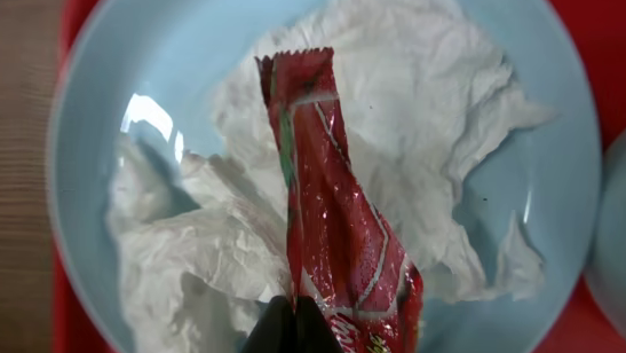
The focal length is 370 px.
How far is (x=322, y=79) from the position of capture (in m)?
0.092

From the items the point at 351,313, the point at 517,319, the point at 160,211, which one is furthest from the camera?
the point at 160,211

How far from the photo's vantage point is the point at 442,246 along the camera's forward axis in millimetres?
132

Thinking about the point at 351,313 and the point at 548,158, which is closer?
the point at 351,313

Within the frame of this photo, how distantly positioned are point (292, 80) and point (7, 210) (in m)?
0.158

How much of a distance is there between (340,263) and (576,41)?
12.0cm

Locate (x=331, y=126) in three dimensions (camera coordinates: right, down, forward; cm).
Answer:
(0.5, -1.3, 9.4)

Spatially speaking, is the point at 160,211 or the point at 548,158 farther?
the point at 160,211

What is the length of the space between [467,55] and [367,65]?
3.3 cm

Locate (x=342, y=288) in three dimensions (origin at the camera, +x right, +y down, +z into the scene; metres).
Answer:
(0.008, 0.029, 0.098)

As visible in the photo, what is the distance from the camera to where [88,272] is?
0.137m

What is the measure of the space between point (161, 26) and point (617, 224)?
0.527 ft

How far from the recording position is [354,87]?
0.448ft

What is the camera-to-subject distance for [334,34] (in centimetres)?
13.7

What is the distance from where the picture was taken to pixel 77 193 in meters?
0.139

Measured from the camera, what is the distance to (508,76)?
129 mm

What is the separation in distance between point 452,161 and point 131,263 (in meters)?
0.127

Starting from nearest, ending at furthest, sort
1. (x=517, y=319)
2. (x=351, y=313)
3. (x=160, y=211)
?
(x=351, y=313), (x=517, y=319), (x=160, y=211)

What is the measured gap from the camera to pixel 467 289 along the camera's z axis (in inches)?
5.22

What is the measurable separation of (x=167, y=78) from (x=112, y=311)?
0.093m

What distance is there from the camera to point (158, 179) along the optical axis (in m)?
0.150

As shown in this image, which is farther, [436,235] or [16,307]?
[16,307]

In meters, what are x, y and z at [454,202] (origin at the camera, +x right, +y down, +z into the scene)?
(0.050, 0.009, 0.135)
